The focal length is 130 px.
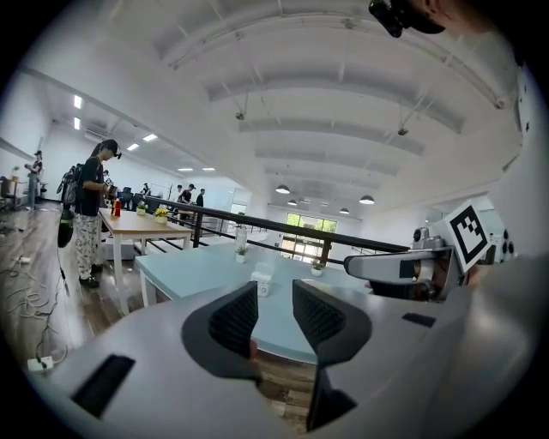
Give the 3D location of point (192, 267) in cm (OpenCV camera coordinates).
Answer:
(-36.5, 21.4, 49.9)

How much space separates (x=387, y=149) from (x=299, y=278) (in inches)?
190.03

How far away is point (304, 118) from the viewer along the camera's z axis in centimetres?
297.0

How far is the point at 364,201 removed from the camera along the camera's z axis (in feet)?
13.280

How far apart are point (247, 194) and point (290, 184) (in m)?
2.308

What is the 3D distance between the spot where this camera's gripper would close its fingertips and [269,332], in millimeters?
275

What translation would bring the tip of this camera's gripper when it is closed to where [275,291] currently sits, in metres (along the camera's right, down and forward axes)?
(-0.005, 0.232, 0.369)

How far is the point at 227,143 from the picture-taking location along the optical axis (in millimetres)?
3479

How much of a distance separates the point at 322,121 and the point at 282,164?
8.979 feet

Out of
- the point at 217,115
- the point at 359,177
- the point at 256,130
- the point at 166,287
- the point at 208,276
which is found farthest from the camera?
the point at 359,177

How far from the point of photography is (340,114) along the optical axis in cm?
252.5

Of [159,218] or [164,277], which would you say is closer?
[164,277]

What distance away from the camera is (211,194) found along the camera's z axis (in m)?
5.680

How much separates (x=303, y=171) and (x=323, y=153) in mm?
1581

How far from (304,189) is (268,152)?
283.0cm

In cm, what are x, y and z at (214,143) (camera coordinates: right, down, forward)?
(-161.7, -205.4, 301.7)

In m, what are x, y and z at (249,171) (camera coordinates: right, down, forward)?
(-1.057, -1.966, 5.079)

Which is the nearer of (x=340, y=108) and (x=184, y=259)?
(x=184, y=259)

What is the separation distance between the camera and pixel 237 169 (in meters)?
4.275

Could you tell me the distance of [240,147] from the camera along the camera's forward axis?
4116 mm

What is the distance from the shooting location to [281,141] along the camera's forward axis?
13.281 feet

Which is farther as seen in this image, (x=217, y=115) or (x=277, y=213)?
(x=277, y=213)

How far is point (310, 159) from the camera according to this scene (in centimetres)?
455.7

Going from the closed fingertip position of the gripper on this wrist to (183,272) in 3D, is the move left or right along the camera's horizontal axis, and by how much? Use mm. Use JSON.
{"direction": "left", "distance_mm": 378}

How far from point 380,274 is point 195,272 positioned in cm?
59.7

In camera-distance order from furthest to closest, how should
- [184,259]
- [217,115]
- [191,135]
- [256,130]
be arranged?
1. [256,130]
2. [217,115]
3. [191,135]
4. [184,259]

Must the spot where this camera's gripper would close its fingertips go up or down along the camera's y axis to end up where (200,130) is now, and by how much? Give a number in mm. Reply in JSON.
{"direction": "up", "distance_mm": 2153}
